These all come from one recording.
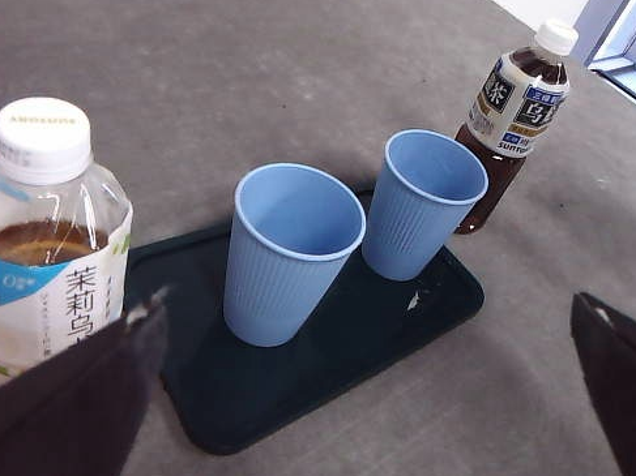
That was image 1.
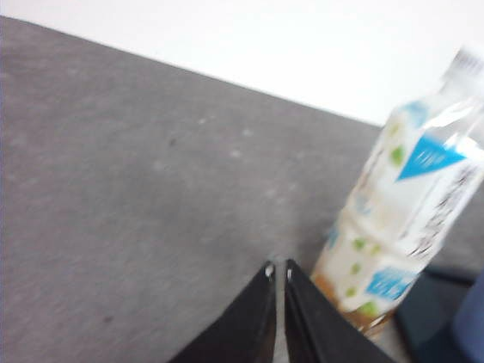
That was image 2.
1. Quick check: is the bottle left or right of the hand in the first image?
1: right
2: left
1: right
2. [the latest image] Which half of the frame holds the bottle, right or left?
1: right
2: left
1: right
